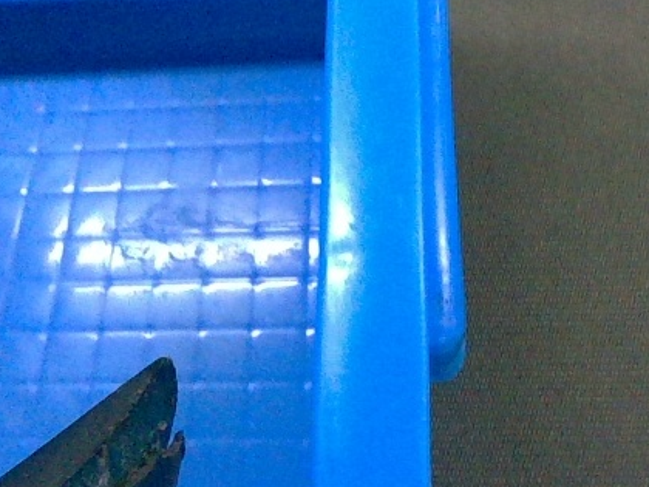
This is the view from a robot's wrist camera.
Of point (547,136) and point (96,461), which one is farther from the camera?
Point (547,136) is more distant.

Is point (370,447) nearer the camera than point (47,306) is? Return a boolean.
true

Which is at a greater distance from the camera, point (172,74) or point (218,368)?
It's point (172,74).

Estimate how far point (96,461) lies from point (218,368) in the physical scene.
The distance is about 17.1 cm.

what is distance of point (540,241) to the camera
26.1 cm.

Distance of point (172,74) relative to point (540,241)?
roughly 18.8 cm

